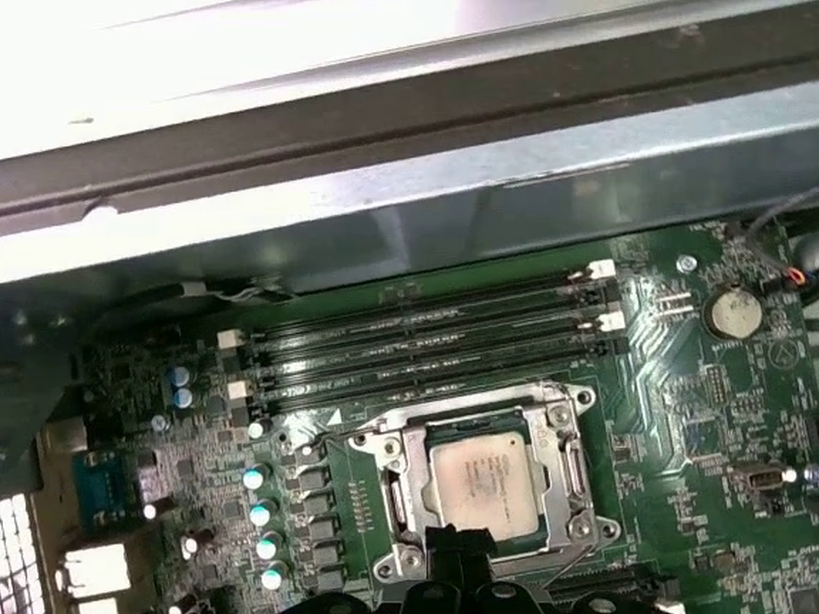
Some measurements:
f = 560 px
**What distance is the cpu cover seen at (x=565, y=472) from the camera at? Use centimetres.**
22.5 centimetres

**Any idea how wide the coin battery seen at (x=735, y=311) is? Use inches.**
0.9 inches

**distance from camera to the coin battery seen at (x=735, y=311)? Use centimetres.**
22.5 centimetres

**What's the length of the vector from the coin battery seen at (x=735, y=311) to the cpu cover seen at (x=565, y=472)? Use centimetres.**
9.4 centimetres

